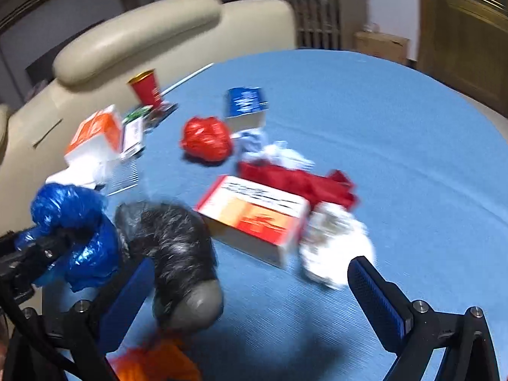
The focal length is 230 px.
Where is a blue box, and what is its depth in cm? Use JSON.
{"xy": [245, 102], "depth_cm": 32.6}
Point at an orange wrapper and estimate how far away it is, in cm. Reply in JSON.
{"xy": [155, 371], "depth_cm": 12.7}
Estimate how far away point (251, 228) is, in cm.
17.2
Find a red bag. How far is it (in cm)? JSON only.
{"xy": [205, 138], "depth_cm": 28.2}
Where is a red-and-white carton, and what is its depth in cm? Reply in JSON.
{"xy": [253, 219], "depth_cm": 17.6}
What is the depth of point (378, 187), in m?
0.226
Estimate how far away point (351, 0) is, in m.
1.385
